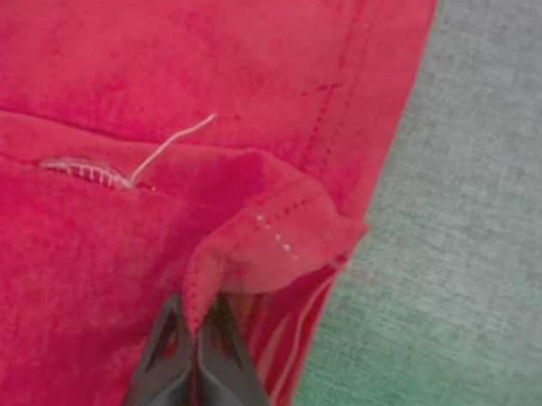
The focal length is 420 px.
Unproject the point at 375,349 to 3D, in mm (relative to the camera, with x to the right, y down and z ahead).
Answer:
(25, 35, 106)

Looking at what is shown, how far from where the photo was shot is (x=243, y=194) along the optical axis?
103 mm

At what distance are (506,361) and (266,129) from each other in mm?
80

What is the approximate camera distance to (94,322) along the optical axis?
0.095m

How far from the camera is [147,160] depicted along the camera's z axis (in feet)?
0.336

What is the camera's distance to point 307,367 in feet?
0.340

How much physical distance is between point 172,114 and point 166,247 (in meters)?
0.035

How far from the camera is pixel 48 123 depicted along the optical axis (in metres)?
0.102

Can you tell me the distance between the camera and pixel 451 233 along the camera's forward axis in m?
0.115

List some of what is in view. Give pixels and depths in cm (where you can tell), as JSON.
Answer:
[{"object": "red hem", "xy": [277, 234], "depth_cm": 9.6}, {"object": "loose thread", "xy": [148, 161]}]

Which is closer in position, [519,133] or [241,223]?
[241,223]

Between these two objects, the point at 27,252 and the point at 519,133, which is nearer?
the point at 27,252

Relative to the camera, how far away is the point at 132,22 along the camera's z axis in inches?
4.48

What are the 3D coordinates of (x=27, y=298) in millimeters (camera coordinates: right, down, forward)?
(-59, 23, 94)

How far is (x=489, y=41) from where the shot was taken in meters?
0.130

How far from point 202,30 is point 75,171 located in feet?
0.168

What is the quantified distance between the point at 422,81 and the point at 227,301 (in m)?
0.079
